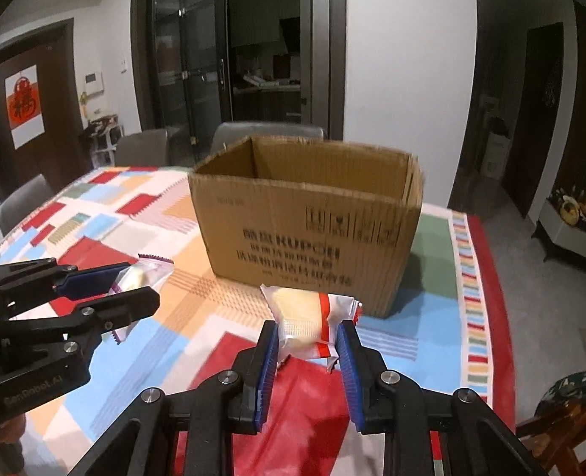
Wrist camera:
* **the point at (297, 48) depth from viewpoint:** 2.969 m
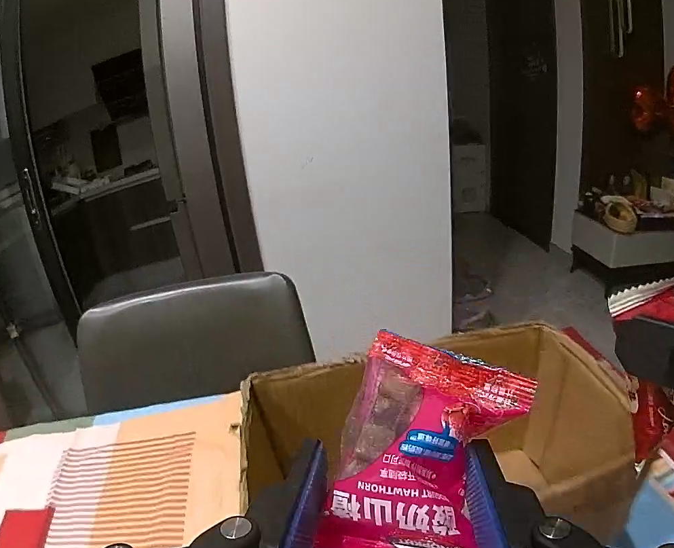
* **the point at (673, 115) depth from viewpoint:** 1.693 m
